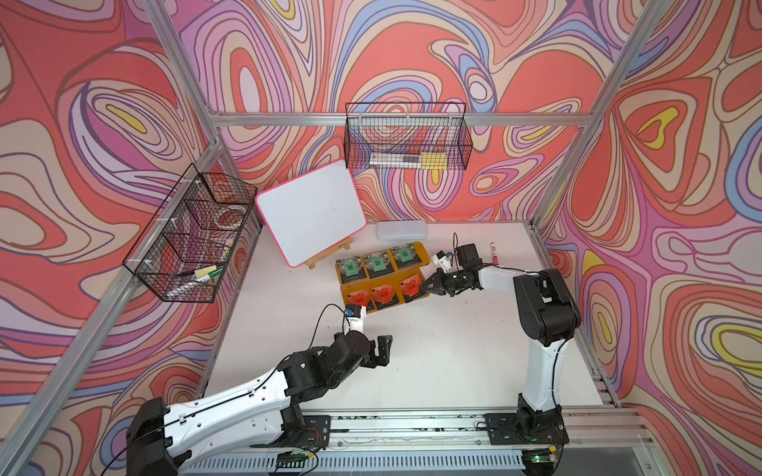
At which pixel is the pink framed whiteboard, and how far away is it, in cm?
(298, 211), 91.4 cm
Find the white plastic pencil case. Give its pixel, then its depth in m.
(392, 230), 1.207 m
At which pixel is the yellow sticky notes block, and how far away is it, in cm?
(428, 159), 93.0 cm
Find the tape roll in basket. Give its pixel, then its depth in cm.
(233, 216), 88.6 cm
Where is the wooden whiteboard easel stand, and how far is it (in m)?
(311, 263), 1.042 m
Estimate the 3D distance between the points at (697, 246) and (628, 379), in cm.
40.7
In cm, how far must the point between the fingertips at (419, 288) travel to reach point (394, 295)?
8.8
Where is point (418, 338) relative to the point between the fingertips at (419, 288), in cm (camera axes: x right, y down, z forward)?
-1.1, 15.0, -6.8
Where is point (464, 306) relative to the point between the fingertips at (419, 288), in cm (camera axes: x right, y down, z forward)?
15.3, 6.4, 0.8
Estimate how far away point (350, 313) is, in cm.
66.8
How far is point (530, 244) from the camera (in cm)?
116.5
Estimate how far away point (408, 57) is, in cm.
80.8
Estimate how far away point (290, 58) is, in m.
0.805
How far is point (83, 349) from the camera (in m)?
0.511
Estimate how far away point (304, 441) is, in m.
0.728
